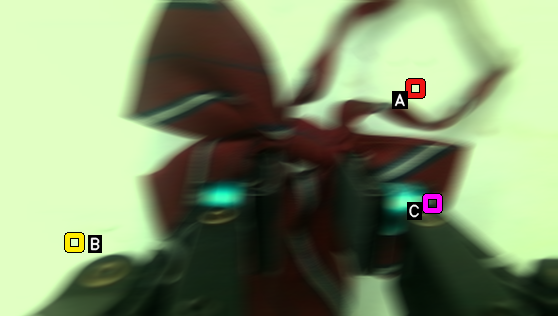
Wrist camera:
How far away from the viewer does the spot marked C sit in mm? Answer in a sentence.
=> The spot marked C has a depth from the camera of 71 mm.
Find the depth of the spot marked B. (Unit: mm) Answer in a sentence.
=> The spot marked B is at a depth of 144 mm.
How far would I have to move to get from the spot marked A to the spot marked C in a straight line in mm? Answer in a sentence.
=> Measured point to point, the spot marked A and the spot marked C are 97 mm apart.
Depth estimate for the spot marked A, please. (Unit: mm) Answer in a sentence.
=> The estimated depth of the spot marked A from the camera is 149 mm.
